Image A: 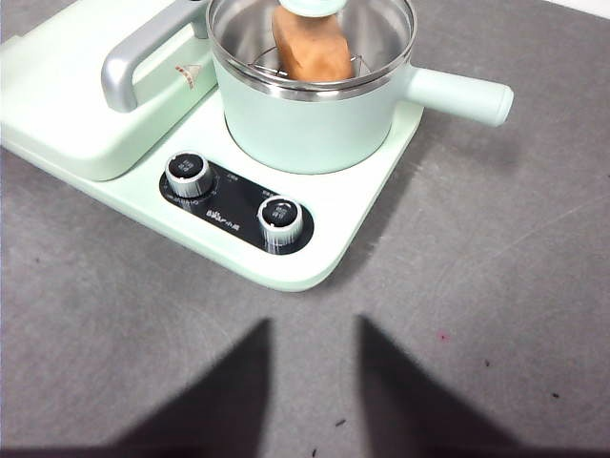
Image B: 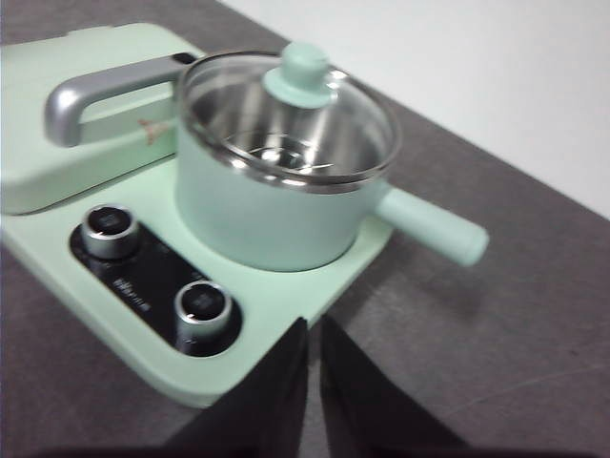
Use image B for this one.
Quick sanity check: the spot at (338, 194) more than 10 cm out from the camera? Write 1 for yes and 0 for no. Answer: 1
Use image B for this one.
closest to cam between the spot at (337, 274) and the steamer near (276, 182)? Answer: The nearer one is the steamer near (276, 182).
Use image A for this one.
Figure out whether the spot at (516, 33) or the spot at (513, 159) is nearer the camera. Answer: Closer: the spot at (513, 159)
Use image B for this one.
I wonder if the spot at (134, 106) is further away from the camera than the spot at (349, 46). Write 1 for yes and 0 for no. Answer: 0
